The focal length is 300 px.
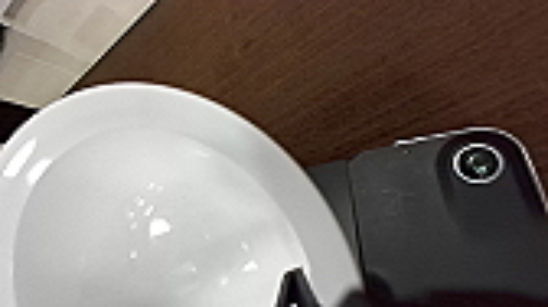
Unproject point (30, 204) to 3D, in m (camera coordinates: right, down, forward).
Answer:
(-0.131, 0.027, 0.159)

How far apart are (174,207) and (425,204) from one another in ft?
1.206

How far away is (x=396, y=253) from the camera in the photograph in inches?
16.43

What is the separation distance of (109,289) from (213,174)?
84 mm

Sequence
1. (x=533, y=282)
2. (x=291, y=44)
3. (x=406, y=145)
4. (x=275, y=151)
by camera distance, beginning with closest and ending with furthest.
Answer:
(x=275, y=151) → (x=533, y=282) → (x=406, y=145) → (x=291, y=44)

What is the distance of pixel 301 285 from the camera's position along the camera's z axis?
0.351 ft

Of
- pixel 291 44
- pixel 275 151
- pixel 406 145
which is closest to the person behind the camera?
pixel 275 151

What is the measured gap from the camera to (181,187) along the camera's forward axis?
0.166 m

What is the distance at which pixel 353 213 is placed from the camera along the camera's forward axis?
1.566 ft

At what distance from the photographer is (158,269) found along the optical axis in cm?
16.2

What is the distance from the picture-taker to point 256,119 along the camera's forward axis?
899mm

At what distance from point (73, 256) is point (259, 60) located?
0.821 metres

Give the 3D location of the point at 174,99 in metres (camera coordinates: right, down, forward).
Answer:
(-0.050, -0.027, 0.148)

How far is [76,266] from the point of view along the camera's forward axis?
0.162 m

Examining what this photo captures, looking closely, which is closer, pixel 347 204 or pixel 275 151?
pixel 275 151

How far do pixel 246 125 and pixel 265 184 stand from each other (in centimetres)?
3.1

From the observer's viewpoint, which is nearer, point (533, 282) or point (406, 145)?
point (533, 282)

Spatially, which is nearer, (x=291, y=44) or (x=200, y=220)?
(x=200, y=220)

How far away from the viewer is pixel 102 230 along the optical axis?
6.51 inches

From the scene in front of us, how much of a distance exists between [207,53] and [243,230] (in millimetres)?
965

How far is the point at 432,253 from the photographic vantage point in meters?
0.394

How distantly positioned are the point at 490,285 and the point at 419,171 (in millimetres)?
161

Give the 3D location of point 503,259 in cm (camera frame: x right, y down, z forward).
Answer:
(27.8, 12.8, 35.4)
